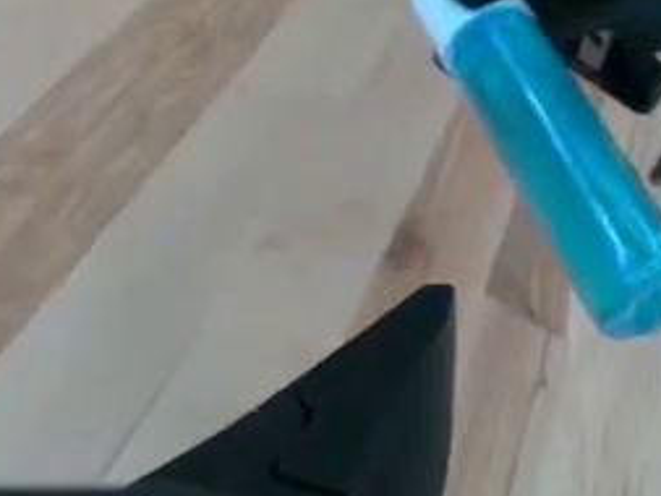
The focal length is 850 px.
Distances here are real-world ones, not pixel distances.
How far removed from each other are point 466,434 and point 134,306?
121 mm

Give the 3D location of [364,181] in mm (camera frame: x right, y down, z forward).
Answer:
(15, -28, 352)

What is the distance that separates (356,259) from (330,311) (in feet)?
0.085

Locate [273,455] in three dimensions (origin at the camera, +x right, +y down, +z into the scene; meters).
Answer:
(-0.004, 0.015, 0.066)

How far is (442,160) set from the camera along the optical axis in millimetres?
374

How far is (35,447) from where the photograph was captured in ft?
0.858

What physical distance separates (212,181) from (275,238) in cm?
3.2

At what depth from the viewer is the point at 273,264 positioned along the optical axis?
1.040 feet

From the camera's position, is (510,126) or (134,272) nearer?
(510,126)

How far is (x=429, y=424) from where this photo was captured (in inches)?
3.47

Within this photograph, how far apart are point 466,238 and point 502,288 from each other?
0.085 feet

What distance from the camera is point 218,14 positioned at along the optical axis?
372 mm

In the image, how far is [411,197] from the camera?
0.357 metres

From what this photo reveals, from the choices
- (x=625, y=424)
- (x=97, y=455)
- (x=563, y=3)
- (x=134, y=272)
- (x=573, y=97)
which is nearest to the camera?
(x=573, y=97)

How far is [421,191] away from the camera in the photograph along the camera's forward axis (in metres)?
0.360

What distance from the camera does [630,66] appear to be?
0.267 metres

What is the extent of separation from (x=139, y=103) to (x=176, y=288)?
3.07 inches

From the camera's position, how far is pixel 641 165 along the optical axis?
1.387ft

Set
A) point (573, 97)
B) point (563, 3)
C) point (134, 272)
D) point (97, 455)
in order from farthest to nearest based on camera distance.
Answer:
point (134, 272)
point (97, 455)
point (563, 3)
point (573, 97)

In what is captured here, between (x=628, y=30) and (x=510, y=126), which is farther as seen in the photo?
(x=628, y=30)

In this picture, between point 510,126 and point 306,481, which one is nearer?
point 306,481

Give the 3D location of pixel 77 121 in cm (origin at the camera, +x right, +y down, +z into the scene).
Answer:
(-8.7, -4.6, 32.1)

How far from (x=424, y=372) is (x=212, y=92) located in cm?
28.2
